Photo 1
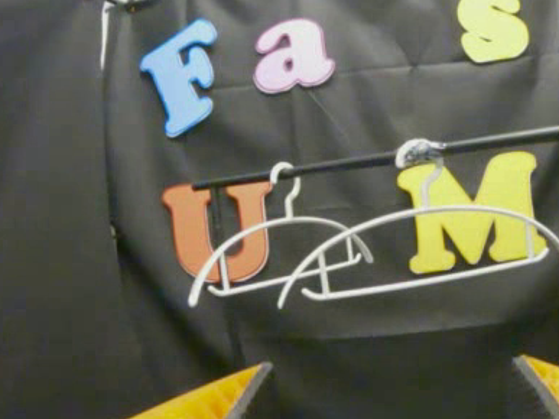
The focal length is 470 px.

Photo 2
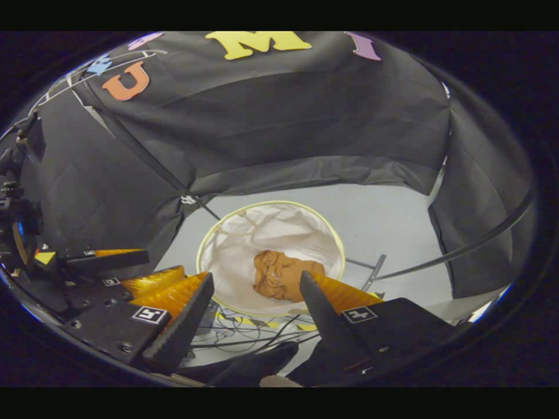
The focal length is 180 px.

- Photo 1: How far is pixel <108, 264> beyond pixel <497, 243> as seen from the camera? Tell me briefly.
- Depth difference is 20.9 centimeters.
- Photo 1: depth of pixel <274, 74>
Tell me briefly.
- Somewhere near 116.4 centimeters.
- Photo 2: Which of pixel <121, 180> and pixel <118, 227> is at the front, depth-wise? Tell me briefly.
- Pixel <121, 180>, by the look of it.
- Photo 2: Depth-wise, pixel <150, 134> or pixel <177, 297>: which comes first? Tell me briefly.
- Looks like pixel <177, 297>.
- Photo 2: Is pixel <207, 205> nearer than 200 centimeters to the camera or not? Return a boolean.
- True
